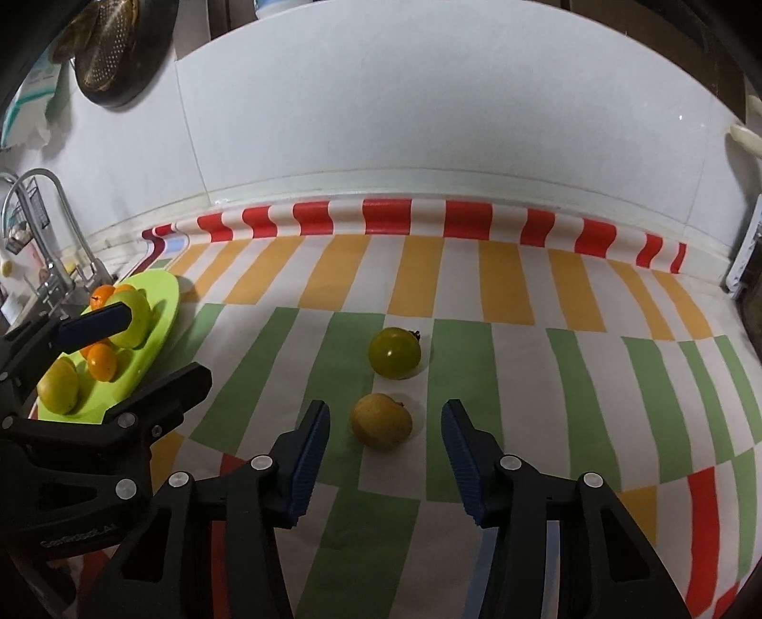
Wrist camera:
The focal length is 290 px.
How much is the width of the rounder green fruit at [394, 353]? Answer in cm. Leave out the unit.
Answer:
2.9
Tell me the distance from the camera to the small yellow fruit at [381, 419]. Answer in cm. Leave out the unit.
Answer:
12.4
